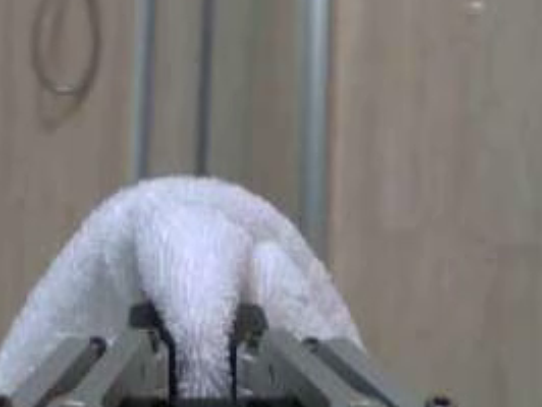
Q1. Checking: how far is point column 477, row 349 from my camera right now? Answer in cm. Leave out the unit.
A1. 98.4

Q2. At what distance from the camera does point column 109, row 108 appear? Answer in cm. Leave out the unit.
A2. 117.8

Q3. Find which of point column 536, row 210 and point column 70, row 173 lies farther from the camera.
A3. point column 70, row 173

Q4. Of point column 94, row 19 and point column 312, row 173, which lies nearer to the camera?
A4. point column 312, row 173

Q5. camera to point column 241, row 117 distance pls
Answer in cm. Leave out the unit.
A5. 109.2

